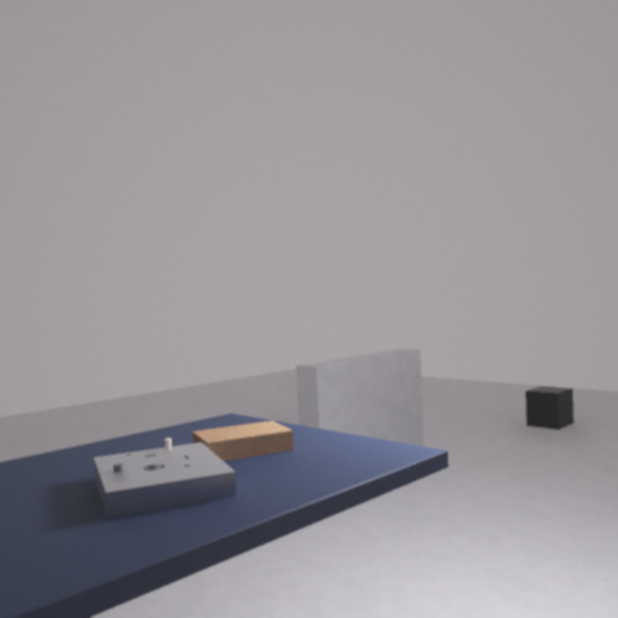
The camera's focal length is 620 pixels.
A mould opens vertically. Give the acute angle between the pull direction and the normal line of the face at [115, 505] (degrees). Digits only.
90
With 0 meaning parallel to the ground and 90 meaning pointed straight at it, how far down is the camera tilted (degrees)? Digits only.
1
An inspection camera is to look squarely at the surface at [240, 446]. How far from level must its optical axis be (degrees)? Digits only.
1
